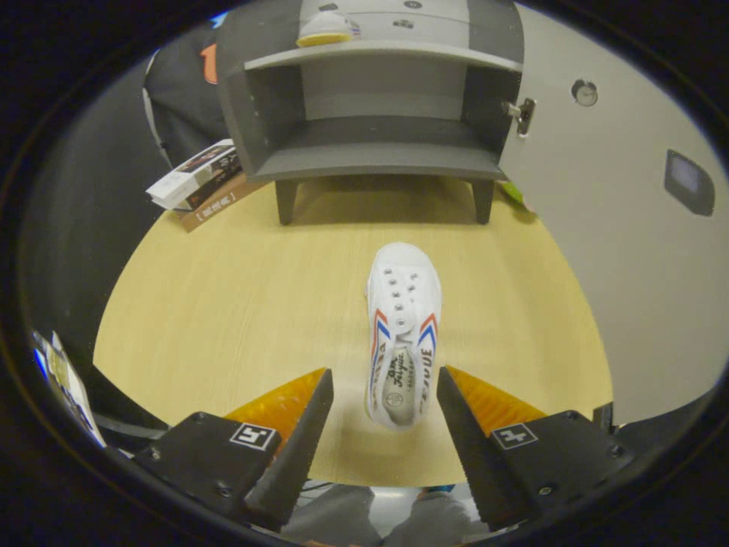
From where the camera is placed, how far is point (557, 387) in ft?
0.668

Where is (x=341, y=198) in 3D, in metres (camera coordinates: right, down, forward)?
(-0.046, -0.165, 0.460)

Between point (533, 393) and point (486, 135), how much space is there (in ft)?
1.512

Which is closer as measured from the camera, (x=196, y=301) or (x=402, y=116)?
(x=196, y=301)

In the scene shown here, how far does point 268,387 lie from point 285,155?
0.382m

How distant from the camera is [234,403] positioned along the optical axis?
226 millimetres

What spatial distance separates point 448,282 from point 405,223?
142 millimetres

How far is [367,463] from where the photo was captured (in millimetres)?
181

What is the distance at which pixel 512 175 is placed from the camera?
260 mm

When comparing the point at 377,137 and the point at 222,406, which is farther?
the point at 377,137

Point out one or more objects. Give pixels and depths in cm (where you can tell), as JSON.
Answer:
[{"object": "white canvas shoe", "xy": [403, 334]}, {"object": "grey shoe cabinet", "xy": [373, 114], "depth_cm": 46.9}, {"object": "wooden table", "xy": [229, 304], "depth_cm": 32.4}]

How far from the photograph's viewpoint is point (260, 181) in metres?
0.324

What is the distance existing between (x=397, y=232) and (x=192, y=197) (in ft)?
1.497

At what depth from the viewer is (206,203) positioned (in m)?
0.463

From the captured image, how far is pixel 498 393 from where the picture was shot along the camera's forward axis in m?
0.104

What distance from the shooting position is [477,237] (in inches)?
14.70

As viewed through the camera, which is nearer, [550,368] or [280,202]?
[550,368]

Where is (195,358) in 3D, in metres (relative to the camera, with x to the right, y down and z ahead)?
(-0.236, 0.130, 0.266)
